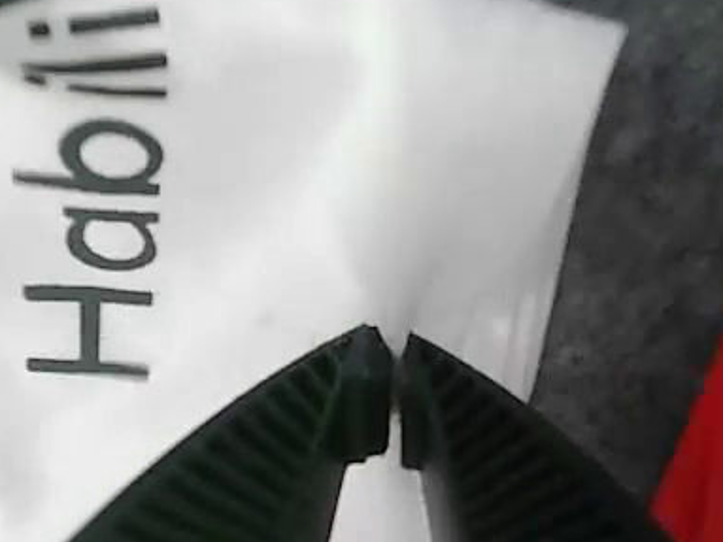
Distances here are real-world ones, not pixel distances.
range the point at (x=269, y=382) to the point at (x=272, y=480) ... 1.8 cm
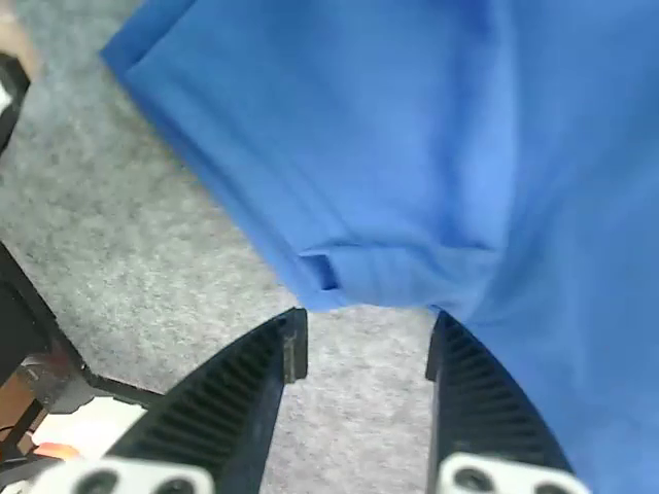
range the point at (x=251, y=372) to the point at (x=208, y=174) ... 7.7 cm
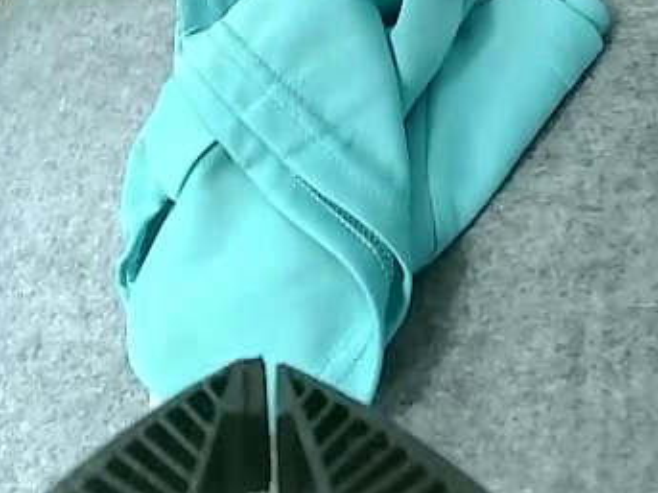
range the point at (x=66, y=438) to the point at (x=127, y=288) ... 6.0 cm
